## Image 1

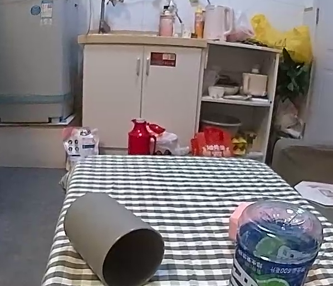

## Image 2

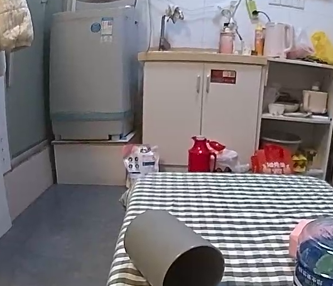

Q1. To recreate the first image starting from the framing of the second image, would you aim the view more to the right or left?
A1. right

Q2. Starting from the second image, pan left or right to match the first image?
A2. right

